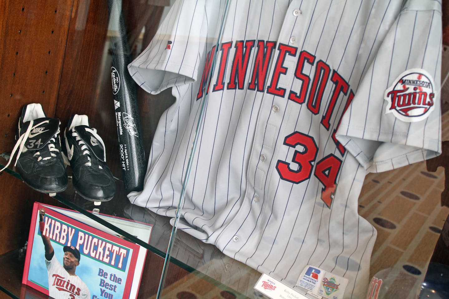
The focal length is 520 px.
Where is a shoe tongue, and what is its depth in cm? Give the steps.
Position in the image: (40, 132)
Endpoints: (25, 143), (58, 119)
Apparent size = √((58 − 25)² + (143 − 119)²) = 41 px
Physical size ≈ 9.6 cm
Depth = focal length × physical size / apparent size = 520 × 9.6 / 41 = 121.8 cm
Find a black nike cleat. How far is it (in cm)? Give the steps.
Position in the image: (88, 161)
Endpoints: (73, 115), (101, 201)
Apparent size = √((101 − 73)² + (201 − 115)²) = 90 px
Physical size ≈ 20.8 cm
Depth = focal length × physical size / apparent size = 520 × 20.8 / 90 = 120.2 cm
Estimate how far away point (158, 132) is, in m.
1.163
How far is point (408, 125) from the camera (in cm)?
83.6
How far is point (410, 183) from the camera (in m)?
0.834
